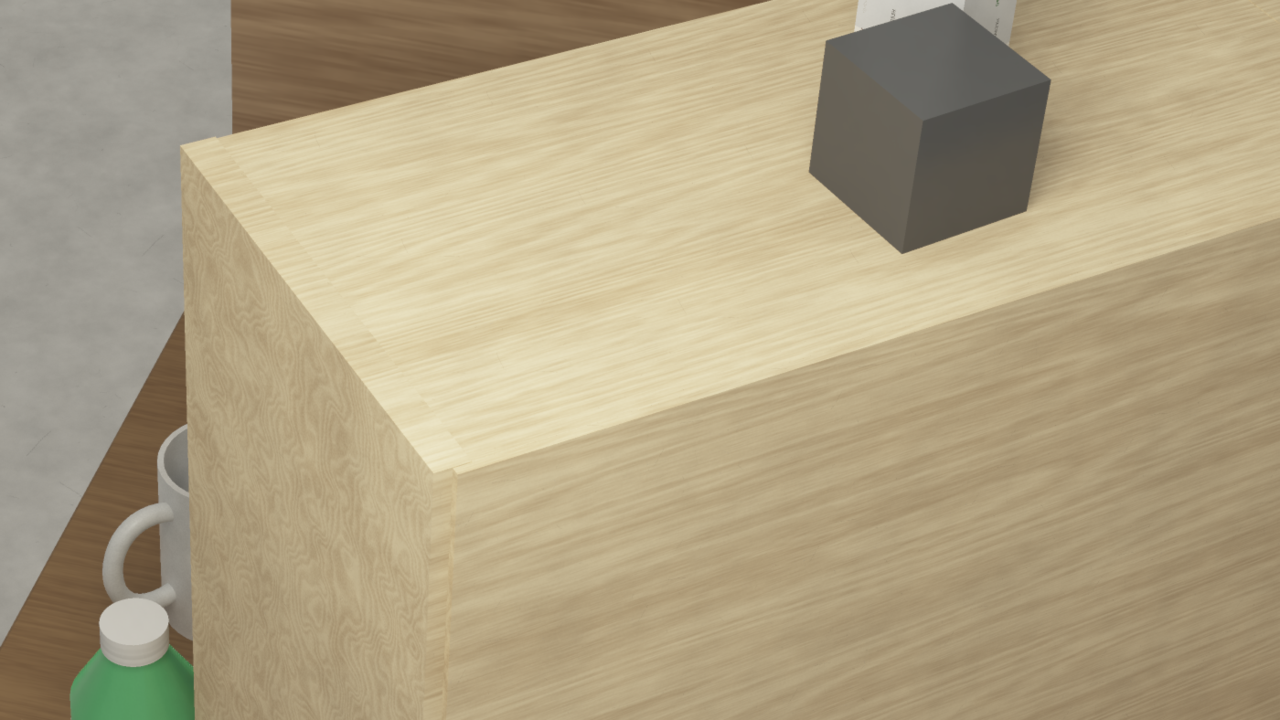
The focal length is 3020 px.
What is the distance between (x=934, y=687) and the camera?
121.6 centimetres

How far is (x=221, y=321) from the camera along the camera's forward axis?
114.7 cm

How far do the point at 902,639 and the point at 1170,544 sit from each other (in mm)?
134

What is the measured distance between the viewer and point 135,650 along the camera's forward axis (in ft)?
4.30

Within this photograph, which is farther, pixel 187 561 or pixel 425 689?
pixel 187 561

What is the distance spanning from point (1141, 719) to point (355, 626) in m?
0.39

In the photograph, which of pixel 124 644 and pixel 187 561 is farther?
pixel 187 561

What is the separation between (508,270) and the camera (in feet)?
3.58

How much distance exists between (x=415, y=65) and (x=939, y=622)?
26.37 inches

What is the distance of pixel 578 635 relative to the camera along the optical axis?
1080 millimetres

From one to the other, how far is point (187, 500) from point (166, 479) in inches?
0.67

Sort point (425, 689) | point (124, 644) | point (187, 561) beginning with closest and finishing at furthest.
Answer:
point (425, 689) → point (124, 644) → point (187, 561)

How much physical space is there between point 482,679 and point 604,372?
11.9cm

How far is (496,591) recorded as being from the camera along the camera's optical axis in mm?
1043

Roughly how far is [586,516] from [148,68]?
2.20m

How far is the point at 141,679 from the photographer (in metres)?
1.32

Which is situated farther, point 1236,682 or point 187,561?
point 187,561

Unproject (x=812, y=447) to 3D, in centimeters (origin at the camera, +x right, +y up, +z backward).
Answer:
(6.2, -3.1, -108.6)

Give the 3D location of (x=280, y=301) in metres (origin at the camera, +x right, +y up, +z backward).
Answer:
(-0.129, 0.021, -1.084)

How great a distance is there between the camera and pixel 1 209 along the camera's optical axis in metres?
2.94

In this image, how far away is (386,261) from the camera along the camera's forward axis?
1.09 metres

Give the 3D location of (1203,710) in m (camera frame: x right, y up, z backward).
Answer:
(0.249, -0.155, -1.336)

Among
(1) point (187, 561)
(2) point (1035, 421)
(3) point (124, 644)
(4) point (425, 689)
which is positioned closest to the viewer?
(4) point (425, 689)
